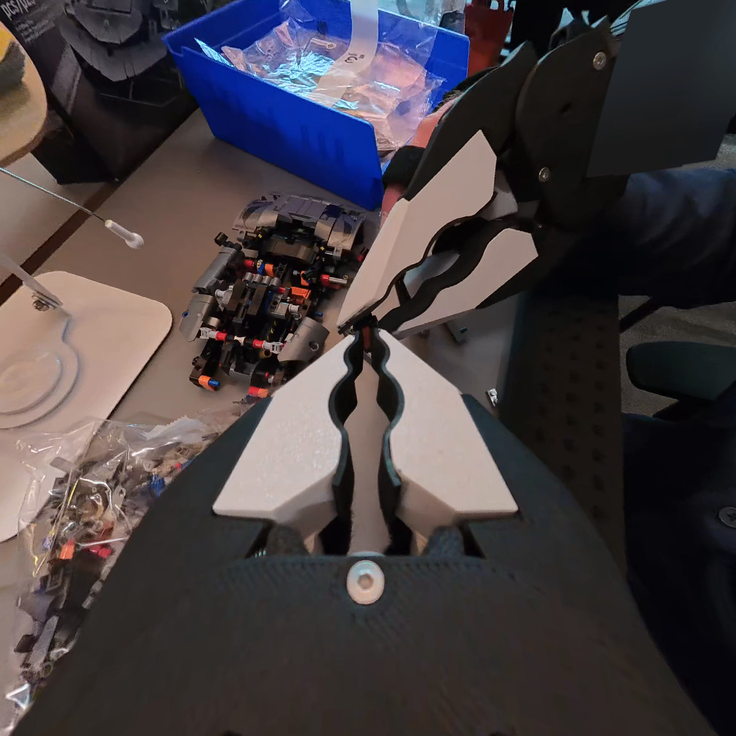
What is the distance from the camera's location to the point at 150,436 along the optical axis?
0.764ft

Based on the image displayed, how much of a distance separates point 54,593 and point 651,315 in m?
1.711

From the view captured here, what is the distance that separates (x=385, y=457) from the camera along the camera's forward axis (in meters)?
0.076

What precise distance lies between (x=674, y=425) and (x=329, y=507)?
0.437m

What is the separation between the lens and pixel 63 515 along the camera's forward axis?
0.222 meters

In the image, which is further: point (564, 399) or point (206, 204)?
point (206, 204)

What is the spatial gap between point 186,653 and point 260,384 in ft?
0.792

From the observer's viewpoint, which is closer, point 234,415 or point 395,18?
point 234,415

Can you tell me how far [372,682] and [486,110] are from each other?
0.573 ft

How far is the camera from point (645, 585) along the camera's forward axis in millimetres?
278

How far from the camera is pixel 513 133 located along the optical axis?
133 millimetres

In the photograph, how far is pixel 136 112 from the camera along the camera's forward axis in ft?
1.268

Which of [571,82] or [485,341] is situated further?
[485,341]

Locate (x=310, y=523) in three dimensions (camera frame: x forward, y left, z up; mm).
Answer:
(69, 13, -35)

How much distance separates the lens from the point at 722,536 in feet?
0.747

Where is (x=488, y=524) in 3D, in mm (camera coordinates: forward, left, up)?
(62, -24, -31)

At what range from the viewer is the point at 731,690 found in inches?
8.77

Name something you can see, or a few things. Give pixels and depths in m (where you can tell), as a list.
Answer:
- blue bin [298,119]: 0.326 m
- small red lego pin [365,335]
- half-built lego car [266,294]: 0.257 m
